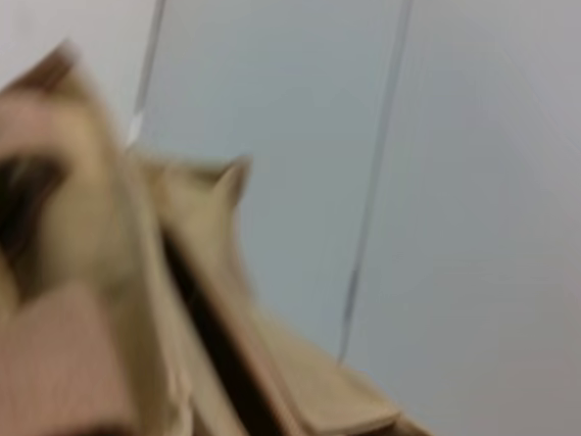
[INFO] pixel (430,225) depth value: 518 millimeters
[INFO] est. distance pixel (458,299) to pixel (430,225): 67 millimeters
[INFO] pixel (243,116) depth estimate: 673 millimeters
[INFO] distance between pixel (387,120) and pixel (243,116): 180 millimeters
[INFO] pixel (458,299) range from camera: 493 millimeters
